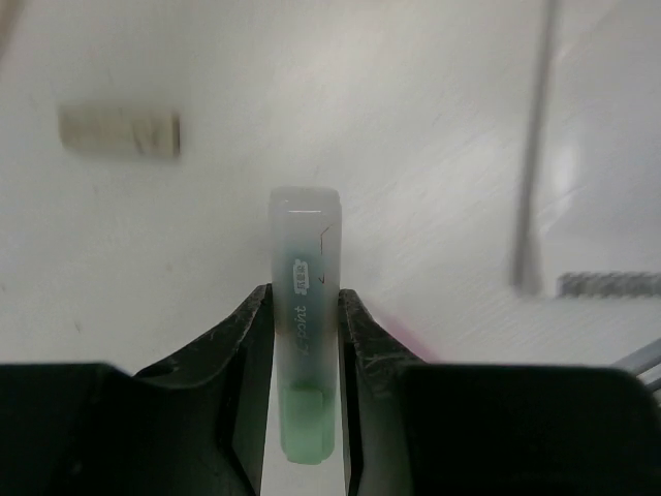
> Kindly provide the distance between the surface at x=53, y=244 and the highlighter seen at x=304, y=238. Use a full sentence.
The estimated distance from the highlighter seen at x=304, y=238 to the surface at x=53, y=244 is 162 mm.
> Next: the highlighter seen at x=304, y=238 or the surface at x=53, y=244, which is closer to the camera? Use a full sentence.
Looking at the highlighter seen at x=304, y=238 and the surface at x=53, y=244, the camera sits closer to the highlighter seen at x=304, y=238.
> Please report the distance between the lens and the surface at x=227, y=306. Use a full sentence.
The depth at the surface at x=227, y=306 is 224 mm.
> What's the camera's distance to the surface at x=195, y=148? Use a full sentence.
The depth at the surface at x=195, y=148 is 200 mm.
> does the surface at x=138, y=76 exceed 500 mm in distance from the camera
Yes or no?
No.
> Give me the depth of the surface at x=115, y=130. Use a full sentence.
Along the camera's viewing axis, the surface at x=115, y=130 is 188 mm out.
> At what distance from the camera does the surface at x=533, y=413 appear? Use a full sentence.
The camera sees the surface at x=533, y=413 at a depth of 32 mm.
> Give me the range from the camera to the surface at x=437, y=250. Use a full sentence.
The camera is separated from the surface at x=437, y=250 by 216 mm.
